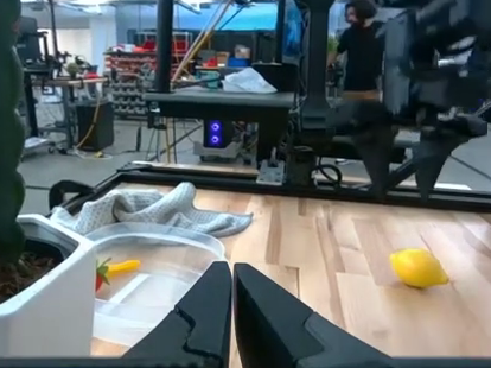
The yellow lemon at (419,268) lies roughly 0.440 metres from the fingertips.
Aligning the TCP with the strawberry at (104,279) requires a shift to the left.
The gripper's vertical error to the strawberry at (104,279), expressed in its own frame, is 0.180 metres down.
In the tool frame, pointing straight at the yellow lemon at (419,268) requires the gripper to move down.
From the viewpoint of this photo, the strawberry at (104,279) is 0.465 metres away.
